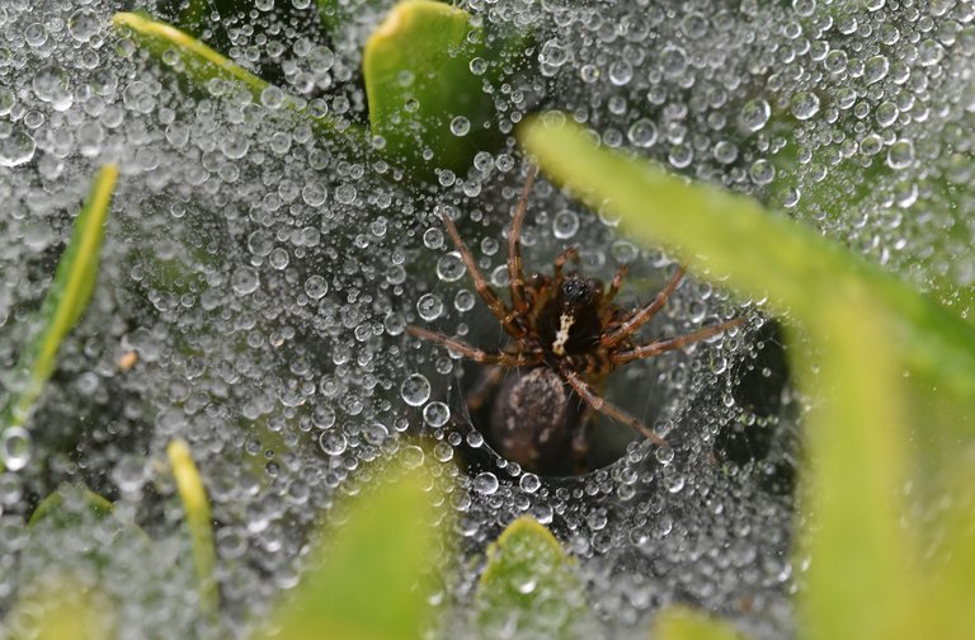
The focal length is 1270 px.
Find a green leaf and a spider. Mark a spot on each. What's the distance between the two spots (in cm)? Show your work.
Green leaf: pixel (216, 69), depth ≈ 6.6 cm
Spider: pixel (557, 352), depth ≈ 8.1 cm
Offset across the image ≈ 2.4 cm
Depth offset = 8.1 - 6.6 = 1.5 cm
Distance = sqrt(offset across the image^2 + depth offset^2) = sqrt(2.4^2 + 1.5^2) = 2.8 cm
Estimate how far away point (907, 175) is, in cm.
7.0
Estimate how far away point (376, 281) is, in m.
0.077
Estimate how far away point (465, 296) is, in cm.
8.1
